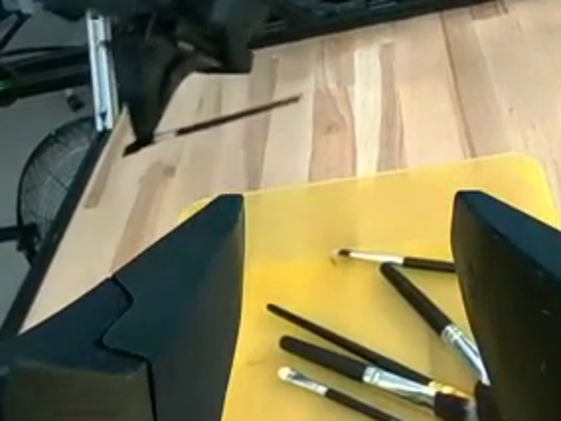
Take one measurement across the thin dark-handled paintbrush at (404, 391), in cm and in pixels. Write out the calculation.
True size ~ 12.9 cm
Opposite edges: (285, 350), (477, 417)
Size in the image = sqrt((477 - 285)**2 + (417 - 350)**2) = 203 px
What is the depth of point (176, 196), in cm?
59.3
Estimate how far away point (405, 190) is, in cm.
44.8
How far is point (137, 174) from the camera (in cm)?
63.5
